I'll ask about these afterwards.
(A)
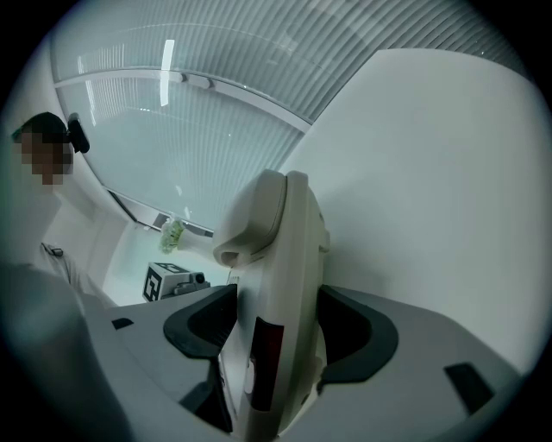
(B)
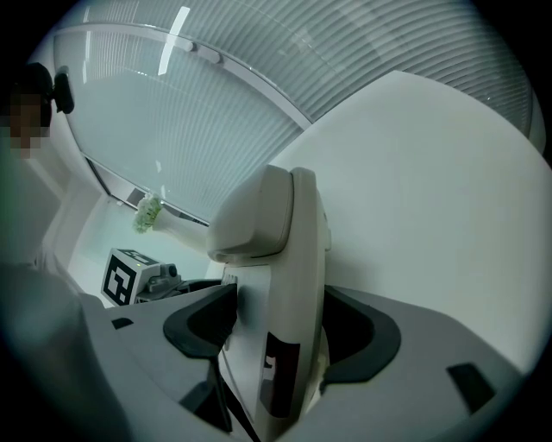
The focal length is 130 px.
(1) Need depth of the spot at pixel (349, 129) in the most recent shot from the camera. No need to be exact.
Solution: 19 cm
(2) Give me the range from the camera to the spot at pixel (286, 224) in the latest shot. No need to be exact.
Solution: 7 cm
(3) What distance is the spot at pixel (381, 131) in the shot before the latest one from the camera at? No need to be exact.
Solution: 11 cm
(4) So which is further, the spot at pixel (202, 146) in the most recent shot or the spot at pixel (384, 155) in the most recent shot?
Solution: the spot at pixel (202, 146) in the most recent shot
